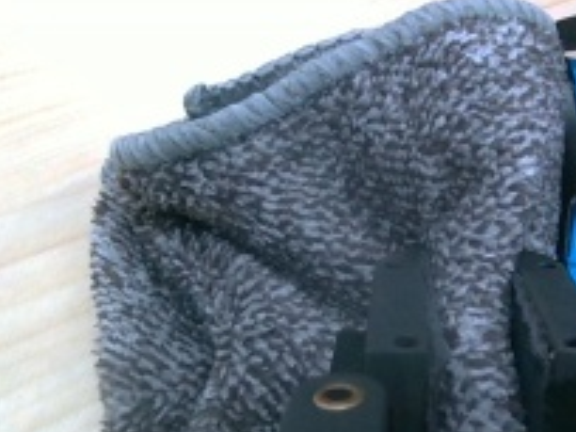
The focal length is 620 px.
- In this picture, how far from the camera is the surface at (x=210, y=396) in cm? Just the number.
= 9.7
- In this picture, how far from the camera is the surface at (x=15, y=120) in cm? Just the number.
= 16.7
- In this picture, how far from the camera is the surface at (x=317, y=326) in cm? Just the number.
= 9.8
